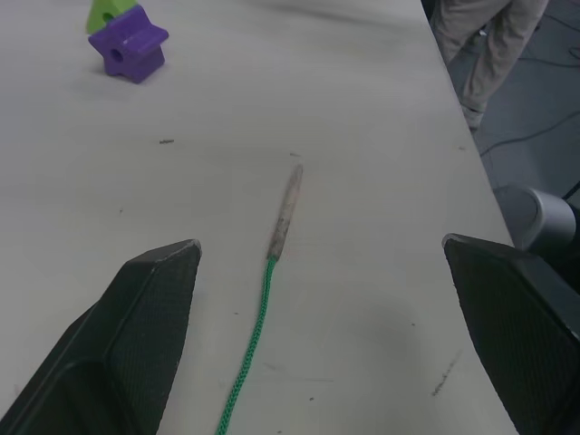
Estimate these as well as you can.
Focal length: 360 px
Compute the depth of the purple block at (129, 47) in camera coordinates. Report lengths in centimetres. Roughly is fine. Number only.
19

What's the z-distance of the spot at pixel (354, 400) from the camera? Report lengths in centimetres. Roughly is fine. Number only.
10

What's farther from the viewpoint: the spot at pixel (149, 288) or the spot at pixel (399, 406)?
spot at pixel (399, 406)

Depth to the spot at pixel (185, 278), please. Report lengths in centimetres. Roughly is fine. Number only.
9

Tell me how far into the scene the spot at pixel (413, 412) sits, measured from the camera. Report lengths in centimetres. Roughly is fine. Number only.
10

